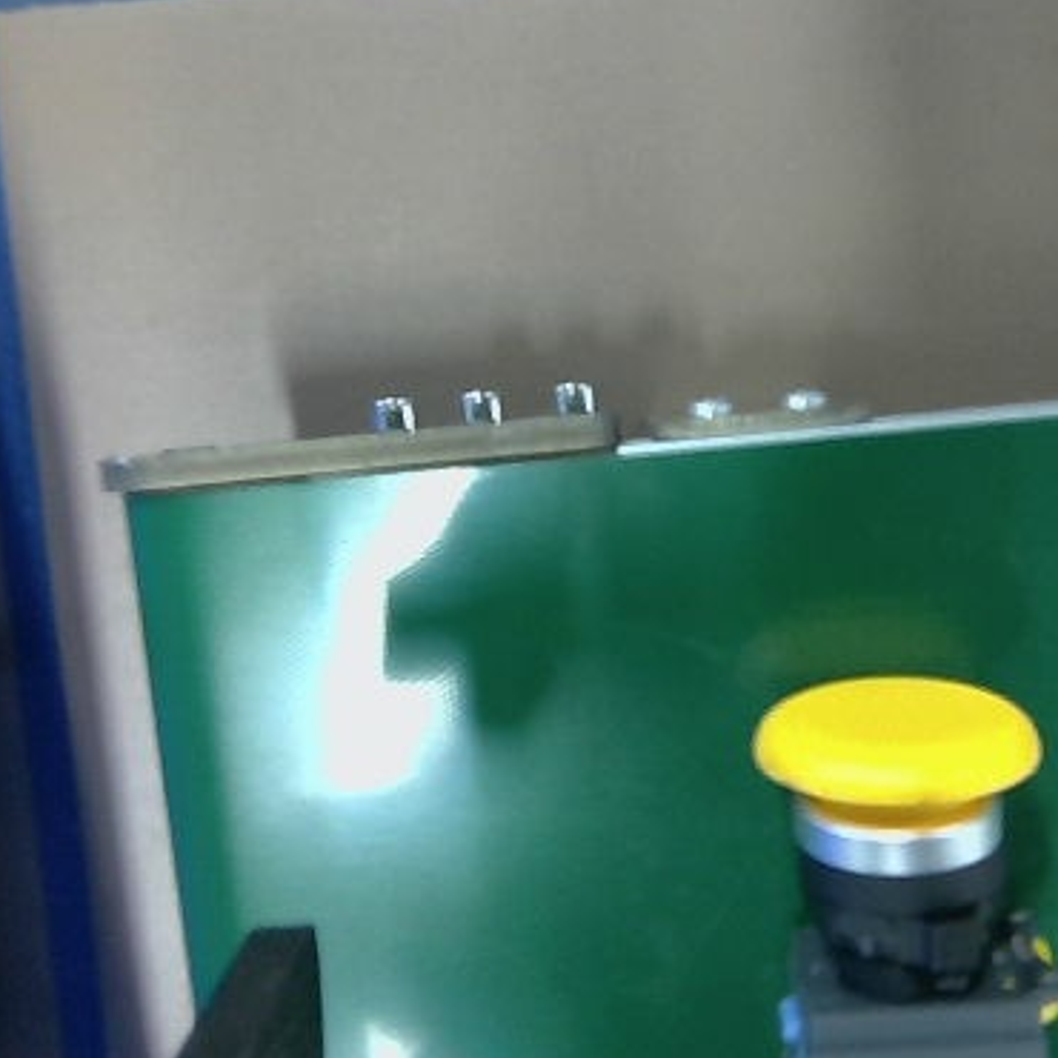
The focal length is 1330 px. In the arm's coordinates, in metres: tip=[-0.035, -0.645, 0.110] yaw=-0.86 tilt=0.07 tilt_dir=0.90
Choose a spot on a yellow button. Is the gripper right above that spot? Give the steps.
Yellow button: at (890, 750)
Spot straight below the gripper: (719, 828)
Offset right in the image ~ 0.025 m
Offset up in the image ~ 0.014 m
Image right, in the arm's axes = (cos(yaw), sin(yaw)) = (cos(-0.86), sin(-0.86)) = (0.652, -0.758)
Image up, in the arm's axes = (-sin(yaw), cos(yaw)) = (0.758, 0.652)
Move = offset right * image right + offset up * image up = 0.025 * (0.652, -0.758) + 0.014 * (0.758, 0.652) = (0.027, -0.010) m
Target = tip + move = (-0.035, -0.645) + (0.027, -0.010) = (-0.008, -0.655) m
Length of the move = sqrt(0.027**2 + (-0.010)**2) = 0.029 m
Lined up (within 0.02 m)? 0.029 >= 0.02, so no
